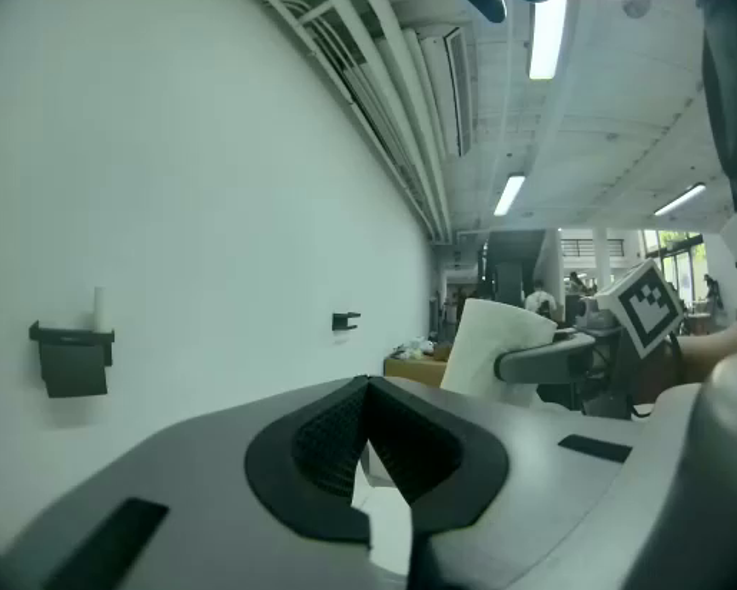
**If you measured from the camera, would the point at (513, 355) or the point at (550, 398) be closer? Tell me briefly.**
Closer: the point at (513, 355)

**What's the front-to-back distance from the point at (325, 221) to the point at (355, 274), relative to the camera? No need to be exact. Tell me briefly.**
35 centimeters farther.

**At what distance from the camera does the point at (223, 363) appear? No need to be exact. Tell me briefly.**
About 63 centimeters from the camera.

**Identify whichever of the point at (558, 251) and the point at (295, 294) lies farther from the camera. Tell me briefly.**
The point at (558, 251), it's more distant.

